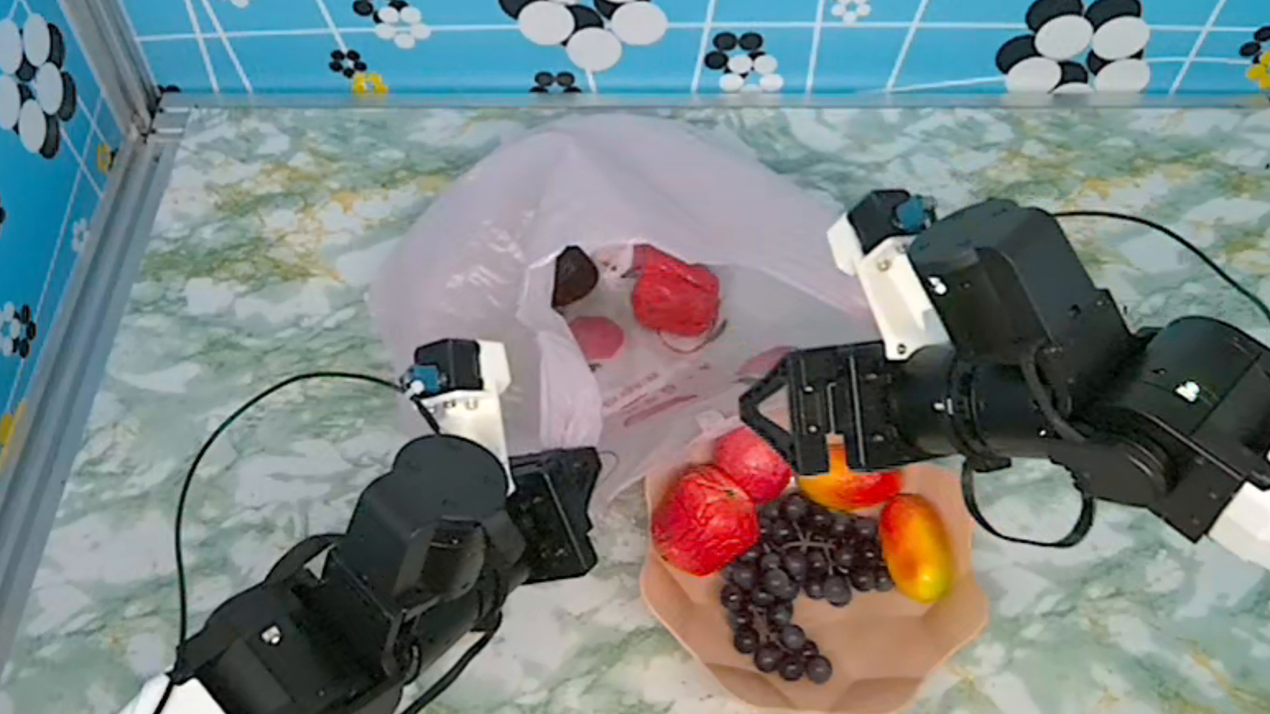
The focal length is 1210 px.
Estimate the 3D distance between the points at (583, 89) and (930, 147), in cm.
36.0
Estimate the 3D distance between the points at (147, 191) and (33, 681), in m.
0.478
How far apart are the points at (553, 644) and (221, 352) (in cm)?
39.2
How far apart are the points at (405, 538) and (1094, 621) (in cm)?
58.5
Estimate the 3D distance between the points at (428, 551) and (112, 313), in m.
0.652
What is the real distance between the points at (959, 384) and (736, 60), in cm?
68.4
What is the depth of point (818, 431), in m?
0.638
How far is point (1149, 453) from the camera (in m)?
0.494
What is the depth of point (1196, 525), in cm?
50.3
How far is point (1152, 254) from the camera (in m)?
1.107
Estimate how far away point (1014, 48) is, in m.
1.228
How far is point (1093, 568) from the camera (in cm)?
91.7
